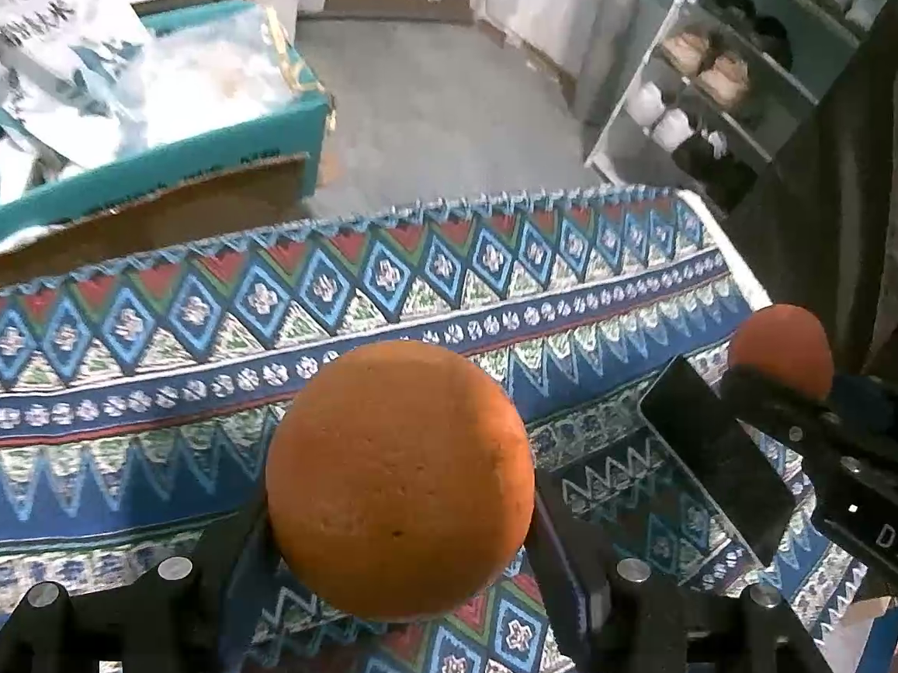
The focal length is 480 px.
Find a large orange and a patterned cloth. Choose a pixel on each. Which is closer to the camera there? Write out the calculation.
Large orange: pixel (397, 464), depth ≈ 8.3 cm
Patterned cloth: pixel (65, 429), depth ≈ 18.8 cm
Depths: 8.3 < 18.8
Answer: large orange
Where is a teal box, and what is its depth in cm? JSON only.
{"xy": [289, 131], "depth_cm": 39.1}
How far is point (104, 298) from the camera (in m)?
0.218
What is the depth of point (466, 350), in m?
0.275
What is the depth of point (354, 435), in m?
0.087
